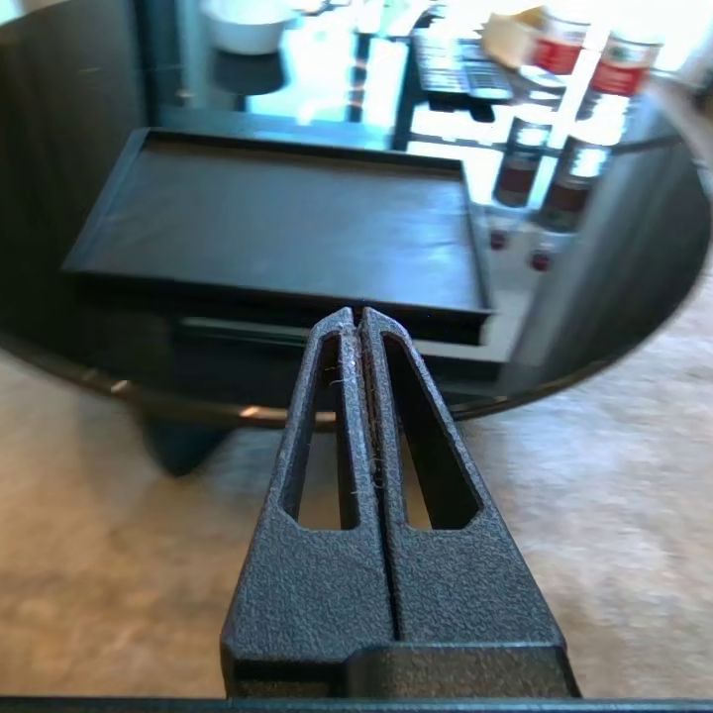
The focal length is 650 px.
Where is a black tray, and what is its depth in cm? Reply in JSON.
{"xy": [258, 231], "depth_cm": 60.0}
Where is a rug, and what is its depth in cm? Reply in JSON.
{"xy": [21, 570], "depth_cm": 83.1}
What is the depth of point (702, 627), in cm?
82.4
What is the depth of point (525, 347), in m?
0.523
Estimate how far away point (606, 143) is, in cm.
75.4
